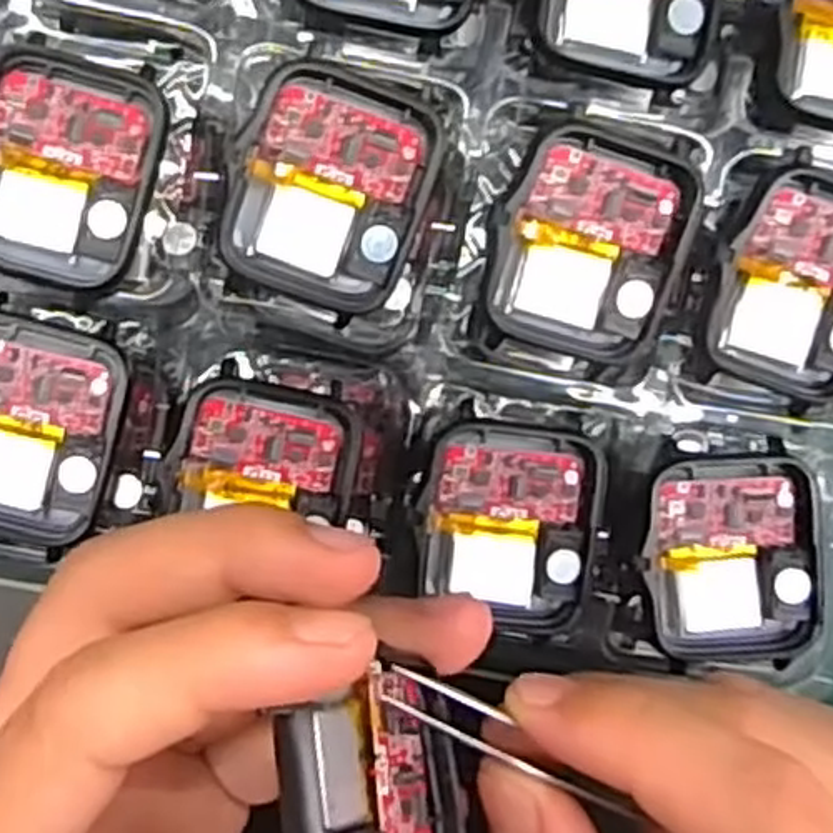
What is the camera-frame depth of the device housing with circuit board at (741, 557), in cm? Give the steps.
Opposite edges: (728, 456), (728, 660)
Actual size parallel to the image plane ≈ 4.3 cm
Size in the image = 660 − 456 = 204 px
Focal length ≈ 1040 px
Distance = focal length × actual size ÷ size in the image = 1040 × 4.3 ÷ 204 = 21.9 cm
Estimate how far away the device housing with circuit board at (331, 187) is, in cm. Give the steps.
Opposite edges: (362, 74), (280, 294)
Actual size parallel to the image plane ≈ 4.6 cm
Size in the image = √((362 − 280)² + (294 − 74)²) = 235 px
Distance = focal length × actual size ÷ size in the image = 1040 × 4.6 ÷ 235 = 20.4 cm
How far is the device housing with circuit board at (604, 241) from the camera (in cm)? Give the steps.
Opposite edges: (625, 135), (545, 350)
Actual size parallel to the image plane ≈ 4.6 cm
Size in the image = √((625 − 545)² + (350 − 135)²) = 229 px
Distance = focal length × actual size ÷ size in the image = 1040 × 4.6 ÷ 229 = 20.9 cm
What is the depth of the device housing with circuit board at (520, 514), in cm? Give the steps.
Opposite edges: (509, 423), (509, 630)
Actual size parallel to the image plane ≈ 4.4 cm
Size in the image = 630 − 423 = 207 px
Distance = focal length × actual size ÷ size in the image = 1040 × 4.4 ÷ 207 = 22.1 cm
